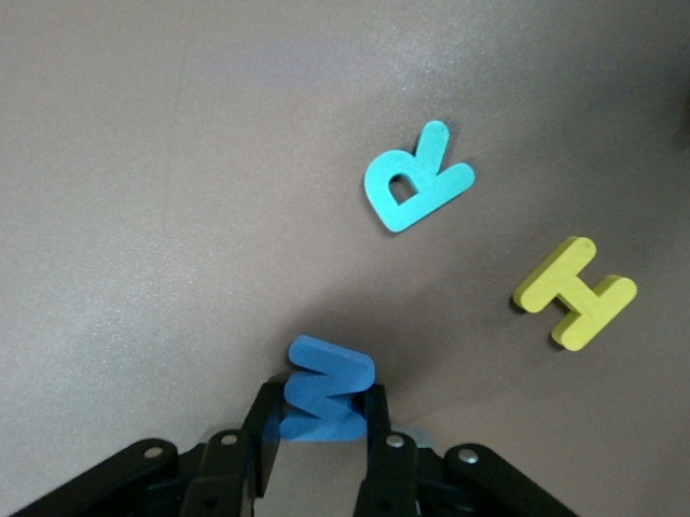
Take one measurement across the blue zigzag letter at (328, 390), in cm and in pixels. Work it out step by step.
Physical size ≈ 3.6 cm
Edges: (322, 440), (334, 344)
Size in the image = sqrt((334 - 322)^2 + (440 - 344)^2) = 97 px
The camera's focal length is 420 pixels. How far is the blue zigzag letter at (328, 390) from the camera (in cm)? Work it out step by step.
Distance = focal length * physical size / size in the image = 420 * 3.6 / 97 = 15.6 cm
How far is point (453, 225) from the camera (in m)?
0.146
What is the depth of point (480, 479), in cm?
10.0
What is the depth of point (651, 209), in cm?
14.4
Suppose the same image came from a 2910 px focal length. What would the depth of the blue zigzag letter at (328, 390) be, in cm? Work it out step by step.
Distance = focal length * physical size / size in the image = 2910 * 3.6 / 97 = 108.0 cm
